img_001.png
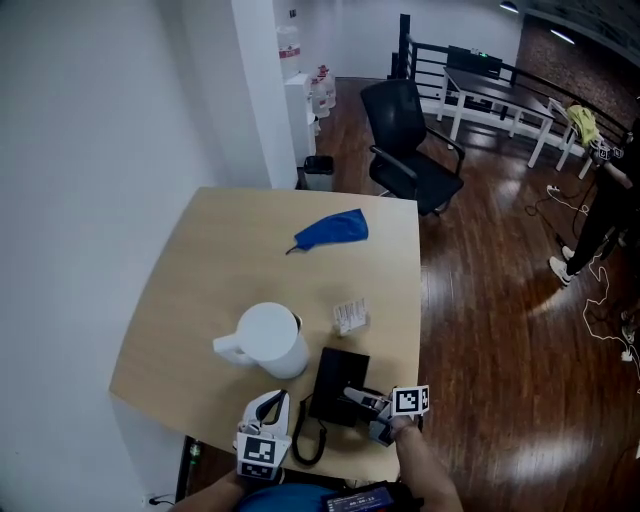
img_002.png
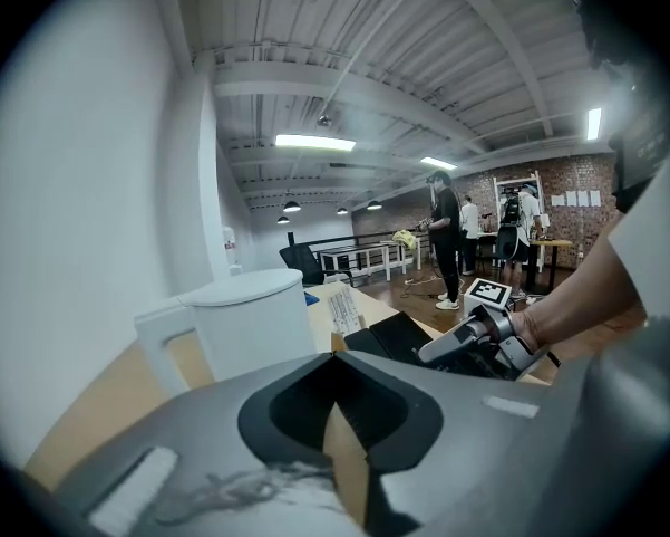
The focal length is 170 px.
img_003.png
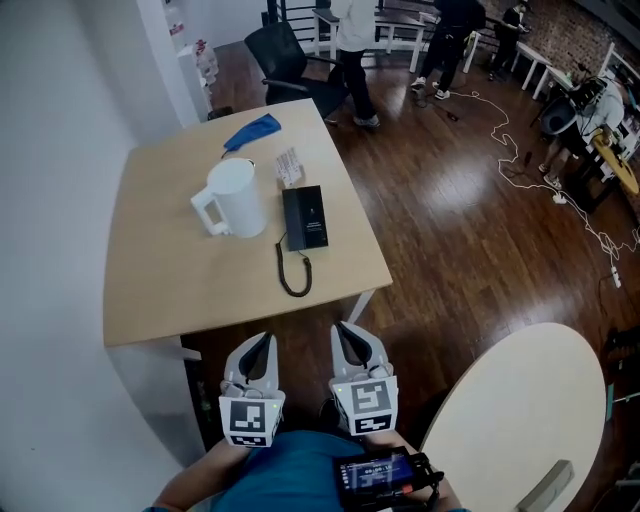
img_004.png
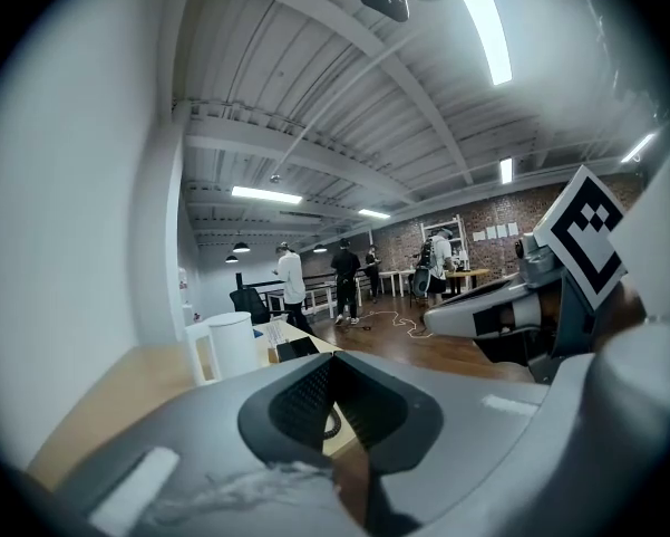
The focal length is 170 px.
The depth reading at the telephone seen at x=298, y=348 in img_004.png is 0.48 m.
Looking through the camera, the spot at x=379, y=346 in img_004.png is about 2.05 m away.
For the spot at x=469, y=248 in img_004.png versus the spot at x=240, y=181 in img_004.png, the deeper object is the spot at x=469, y=248 in img_004.png.
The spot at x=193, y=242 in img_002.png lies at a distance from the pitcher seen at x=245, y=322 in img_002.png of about 1.12 m.
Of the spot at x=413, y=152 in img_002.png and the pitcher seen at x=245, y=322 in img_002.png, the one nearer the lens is the pitcher seen at x=245, y=322 in img_002.png.
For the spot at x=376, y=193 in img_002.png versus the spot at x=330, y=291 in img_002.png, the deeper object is the spot at x=376, y=193 in img_002.png.
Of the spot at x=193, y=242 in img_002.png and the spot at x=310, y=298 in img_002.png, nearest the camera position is the spot at x=310, y=298 in img_002.png.
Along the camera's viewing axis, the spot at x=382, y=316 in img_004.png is 3.26 m out.
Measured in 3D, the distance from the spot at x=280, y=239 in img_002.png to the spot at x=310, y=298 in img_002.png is 4.54 m.
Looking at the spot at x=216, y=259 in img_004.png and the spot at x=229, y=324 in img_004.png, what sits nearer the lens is the spot at x=229, y=324 in img_004.png.
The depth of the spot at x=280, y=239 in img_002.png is 4.83 m.
